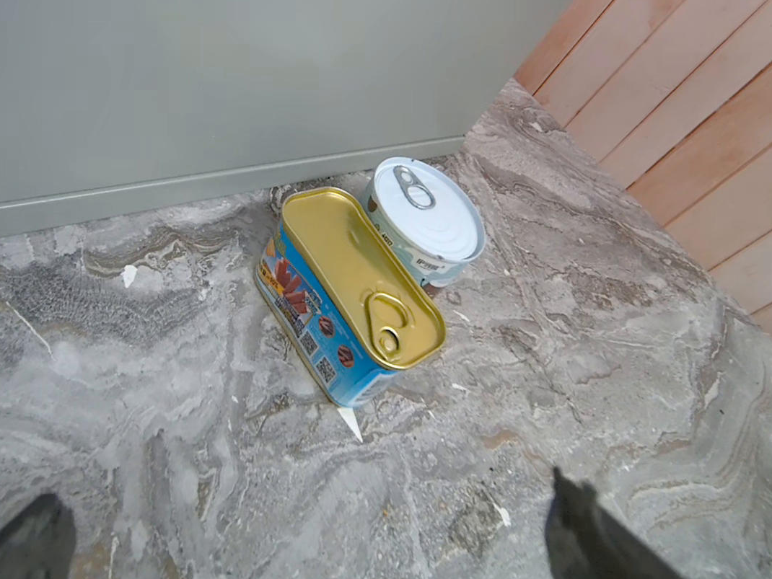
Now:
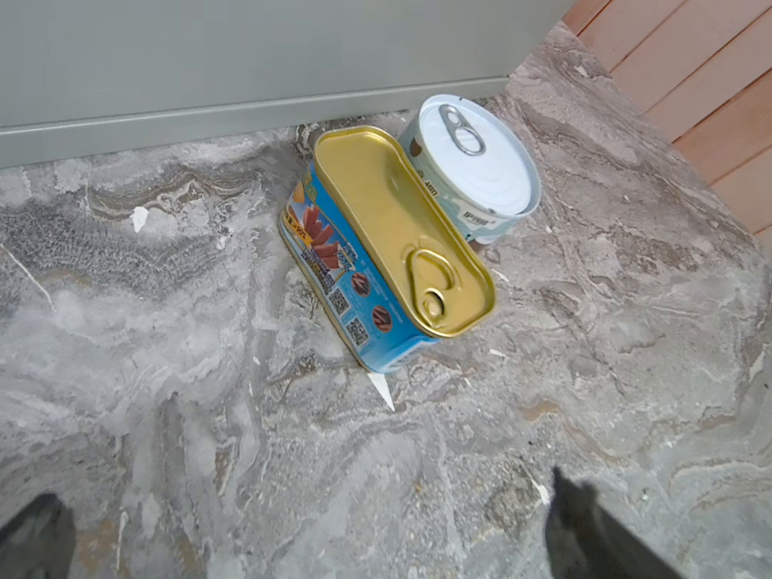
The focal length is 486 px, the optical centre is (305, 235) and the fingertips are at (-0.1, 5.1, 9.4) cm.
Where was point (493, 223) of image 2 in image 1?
[443, 268]
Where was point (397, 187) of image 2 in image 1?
[357, 239]
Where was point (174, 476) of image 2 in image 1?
[161, 504]
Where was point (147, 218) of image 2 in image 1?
[136, 274]
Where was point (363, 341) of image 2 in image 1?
[331, 378]
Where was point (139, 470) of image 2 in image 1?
[129, 499]
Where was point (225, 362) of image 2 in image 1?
[206, 401]
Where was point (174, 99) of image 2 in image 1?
[160, 171]
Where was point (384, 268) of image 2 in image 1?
[345, 311]
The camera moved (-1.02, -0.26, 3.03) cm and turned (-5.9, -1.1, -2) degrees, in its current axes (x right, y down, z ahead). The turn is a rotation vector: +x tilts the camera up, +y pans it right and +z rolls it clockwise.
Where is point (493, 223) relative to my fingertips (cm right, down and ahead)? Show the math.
Match in image 1: (443, 268)
Lens distortion: small
Without the rotation = (443, 268) rotated by (5.9, 1.1, 2) degrees = (452, 223)
Disparity in x = 452 − 493 = -41 px
Pixels from centre = 452 − 305 = 147 px
Depth = (focal length × move right − pixels from centre × move ahead) / disparity = (486 × (-1.02) − 147 × 3.03) / (-41) = (-495.72 − 445.41) / (-41) = -941.13 / (-41) = 23.0 cm
Right of the camera = (x − centre x) × depth / focal length = (493 − 305) × 23.0 / 486 = 8.9 cm
Down from the camera = (y − centre y) × depth / focal length = (223 − 235) × 23.0 / 486 = -0.6 cm
Offset = (right, down, depth) − fingertips = (8.9, -0.6, 23.0) − (-0.1, 5.1, 9.4) = (9.0, -5.7, 13.6) cm
Between the fingers? no
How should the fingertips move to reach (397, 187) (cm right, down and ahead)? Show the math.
Match in image 1: (357, 239)
Lens distortion: small
Without the rotation = (357, 239) rotated by (5.9, 1.1, 2) degrees = (367, 191)
Disparity in x = 367 − 397 = -30 px
Pixels from centre = 367 − 305 = 62 px
Depth = (focal length × move right − pixels from centre × move ahead) / disparity = (486 × (-1.02) − 62 × 3.03) / (-30) = (-495.72 − 187.86) / (-30) = -683.58 / (-30) = 22.8 cm
Right of the camera ≈ 4.3 cm
Down from the camera ≈ -2.1 cm
Offset = (right, down, depth) − fingertips = (4.3, -2.1, 22.8) − (-0.1, 5.1, 9.4) = (4.4, -7.2, 13.4) cm
Between the fingers? no
